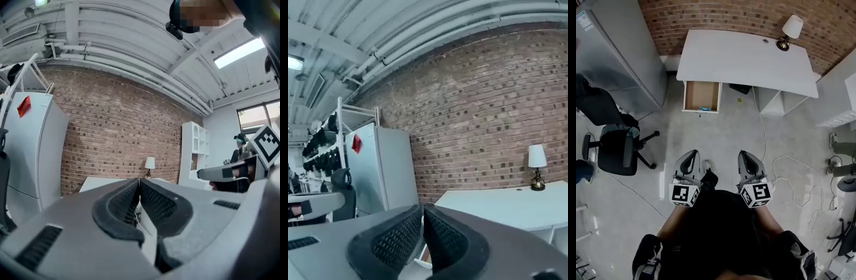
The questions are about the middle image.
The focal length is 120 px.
(1) Estimate depth: the surface at (376, 140). [mm] Leave out the unit.
Solution: 919
(2) Can you tell me whether the desk at (515, 207) or the surface at (363, 97) is closer to the camera?
Solution: desk at (515, 207)
(3) Could you check if the surface at (507, 209) is closer to the camera than 1000 millimetres? Yes or no?
Solution: Yes.
(4) What depth does the camera see the surface at (406, 106) at? [mm] Leave out the unit.
Solution: 1485
